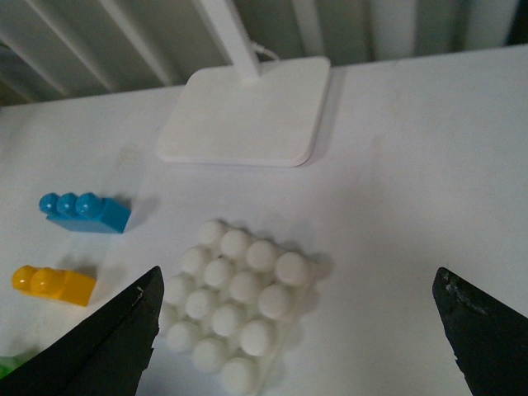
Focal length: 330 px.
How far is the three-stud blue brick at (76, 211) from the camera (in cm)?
40.0
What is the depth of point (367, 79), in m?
0.42
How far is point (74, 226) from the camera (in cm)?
43.5
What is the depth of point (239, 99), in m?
0.45
